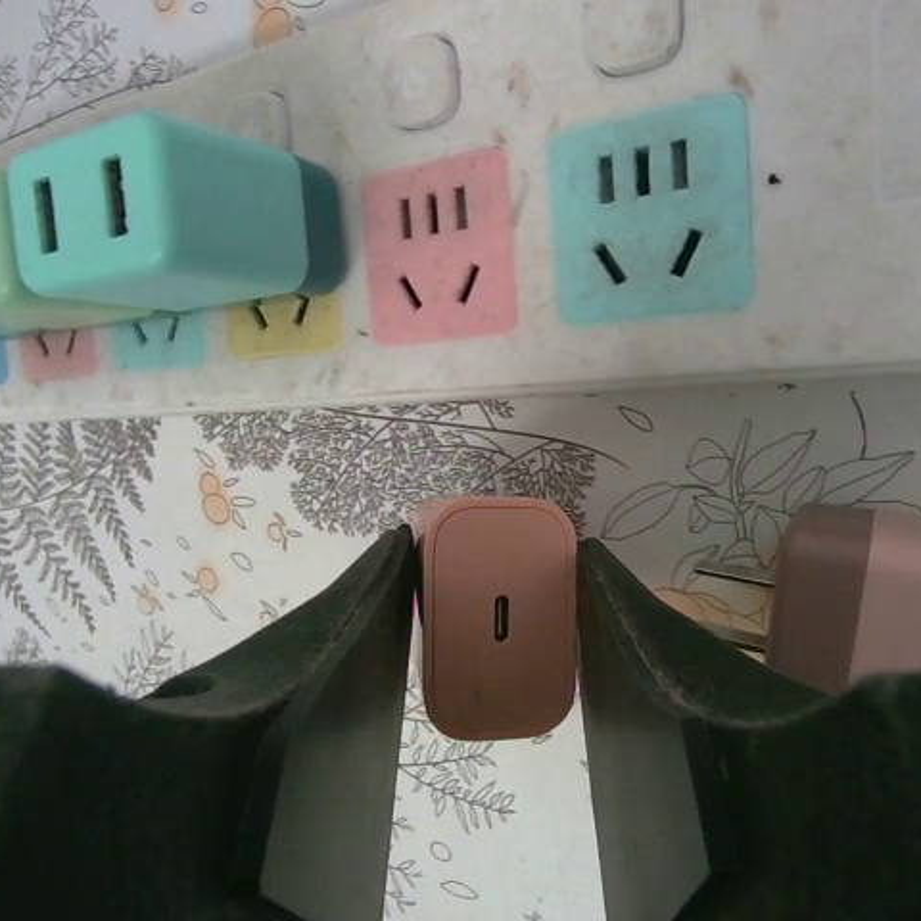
<question>Looking at the fingertips, which is closer: the power strip seen at (845, 250) or the pink plug seen at (495, 634)?</question>
<answer>Of the power strip seen at (845, 250) and the pink plug seen at (495, 634), the one closer to the gripper's fingertips is the pink plug.</answer>
